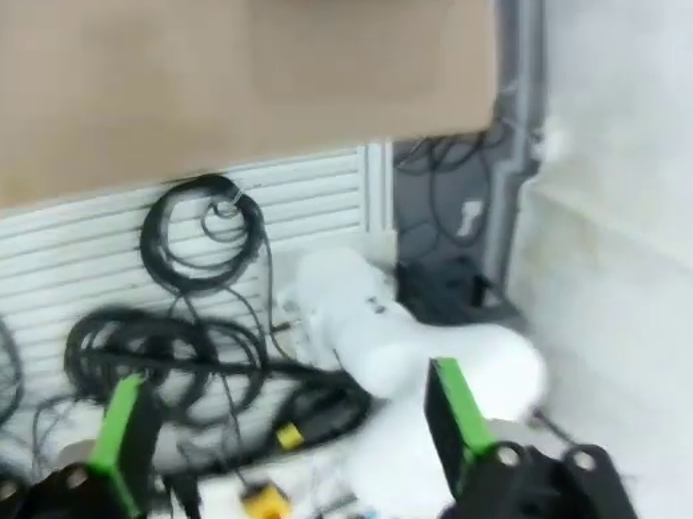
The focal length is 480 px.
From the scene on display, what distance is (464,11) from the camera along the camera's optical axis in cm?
54.6

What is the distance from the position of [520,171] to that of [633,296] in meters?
0.668

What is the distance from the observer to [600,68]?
142.2cm

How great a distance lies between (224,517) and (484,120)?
0.863 metres

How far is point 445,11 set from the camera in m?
0.537

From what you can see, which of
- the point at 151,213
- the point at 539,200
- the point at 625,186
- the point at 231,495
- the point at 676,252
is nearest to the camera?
the point at 151,213

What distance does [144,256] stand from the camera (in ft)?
2.124

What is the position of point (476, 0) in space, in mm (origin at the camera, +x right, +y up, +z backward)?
(171, 330, -546)

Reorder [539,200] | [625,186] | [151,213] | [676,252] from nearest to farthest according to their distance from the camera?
[151,213] < [676,252] < [625,186] < [539,200]

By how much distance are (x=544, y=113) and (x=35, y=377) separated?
182.4 cm

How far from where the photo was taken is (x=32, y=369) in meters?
0.643

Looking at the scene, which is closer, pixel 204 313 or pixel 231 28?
pixel 231 28

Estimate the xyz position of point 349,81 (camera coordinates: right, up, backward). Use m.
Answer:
(0.006, 0.203, -0.530)

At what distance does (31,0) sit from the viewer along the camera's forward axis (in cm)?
35.1

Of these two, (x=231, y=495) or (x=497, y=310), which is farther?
(x=497, y=310)

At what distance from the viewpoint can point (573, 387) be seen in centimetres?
175.5

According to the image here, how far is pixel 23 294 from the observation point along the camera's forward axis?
59.4cm

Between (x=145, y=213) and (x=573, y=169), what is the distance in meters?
1.537

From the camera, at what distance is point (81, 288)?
63.2 cm

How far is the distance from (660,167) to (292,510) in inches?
56.01

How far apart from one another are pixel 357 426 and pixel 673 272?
1.087m

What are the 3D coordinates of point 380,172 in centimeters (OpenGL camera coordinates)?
(5.5, 13.8, -75.9)

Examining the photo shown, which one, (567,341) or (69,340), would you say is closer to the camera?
(69,340)
